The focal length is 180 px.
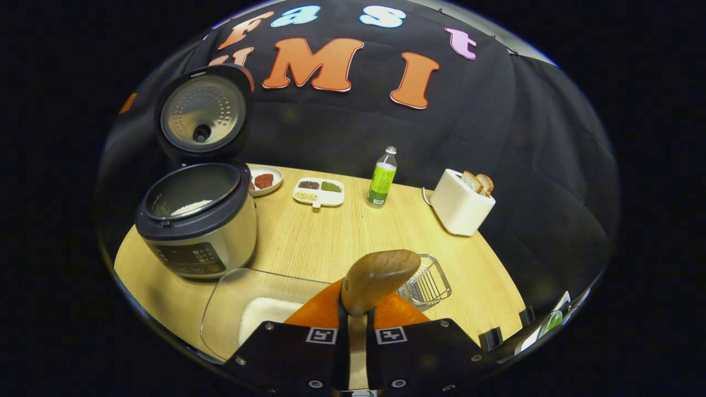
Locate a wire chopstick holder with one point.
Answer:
[427,283]

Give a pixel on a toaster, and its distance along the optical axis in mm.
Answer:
(459, 207), 437 mm

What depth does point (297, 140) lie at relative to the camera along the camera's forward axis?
65.9 centimetres

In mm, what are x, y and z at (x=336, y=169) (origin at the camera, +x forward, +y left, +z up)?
(741, 73, 157)

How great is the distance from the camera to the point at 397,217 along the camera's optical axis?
511mm

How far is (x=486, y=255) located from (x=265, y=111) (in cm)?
99.5

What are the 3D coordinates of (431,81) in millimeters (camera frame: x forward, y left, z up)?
(496, -314, 553)

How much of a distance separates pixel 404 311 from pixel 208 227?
22.1 cm

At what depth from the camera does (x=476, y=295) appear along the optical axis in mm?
270

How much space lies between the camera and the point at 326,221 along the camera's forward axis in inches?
17.65

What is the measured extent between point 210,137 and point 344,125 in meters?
0.499

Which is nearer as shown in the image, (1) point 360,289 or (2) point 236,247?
(1) point 360,289

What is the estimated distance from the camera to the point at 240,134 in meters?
0.265

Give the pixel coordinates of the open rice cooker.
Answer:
(196,232)

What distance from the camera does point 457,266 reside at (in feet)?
1.164

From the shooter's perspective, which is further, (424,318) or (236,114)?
(236,114)

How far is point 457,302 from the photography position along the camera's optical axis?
0.258 metres

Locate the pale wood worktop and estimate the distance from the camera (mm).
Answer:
(331, 242), 384 mm

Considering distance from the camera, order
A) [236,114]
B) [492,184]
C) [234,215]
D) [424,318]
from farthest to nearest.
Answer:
[492,184] > [236,114] > [234,215] > [424,318]

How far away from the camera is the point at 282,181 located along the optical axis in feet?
1.835

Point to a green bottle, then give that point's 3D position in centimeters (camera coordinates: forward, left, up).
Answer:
(380,184), at (49.6, -7.9, 5.7)

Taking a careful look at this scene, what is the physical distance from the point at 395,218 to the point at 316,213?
0.229 meters
